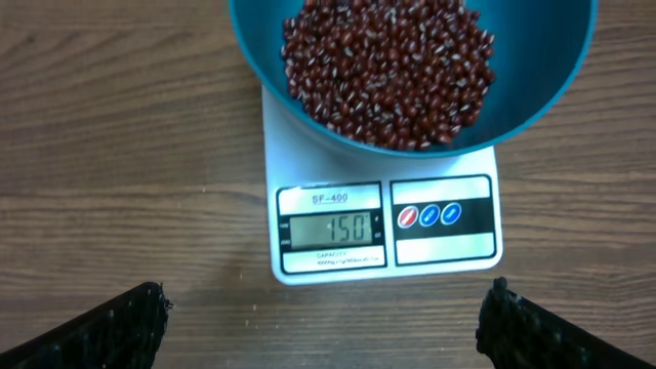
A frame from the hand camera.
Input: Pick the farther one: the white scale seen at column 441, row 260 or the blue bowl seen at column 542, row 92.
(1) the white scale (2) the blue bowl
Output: 1
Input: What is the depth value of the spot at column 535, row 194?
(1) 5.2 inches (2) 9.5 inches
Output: 2
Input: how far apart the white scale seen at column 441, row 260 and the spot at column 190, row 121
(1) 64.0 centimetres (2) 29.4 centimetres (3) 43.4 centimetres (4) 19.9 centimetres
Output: 4
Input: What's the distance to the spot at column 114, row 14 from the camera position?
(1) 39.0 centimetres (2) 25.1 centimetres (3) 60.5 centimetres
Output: 2
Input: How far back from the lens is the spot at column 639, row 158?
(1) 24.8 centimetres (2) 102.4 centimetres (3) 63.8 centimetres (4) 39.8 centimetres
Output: 1
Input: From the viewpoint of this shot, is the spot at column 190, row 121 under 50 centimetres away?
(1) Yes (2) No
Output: 1
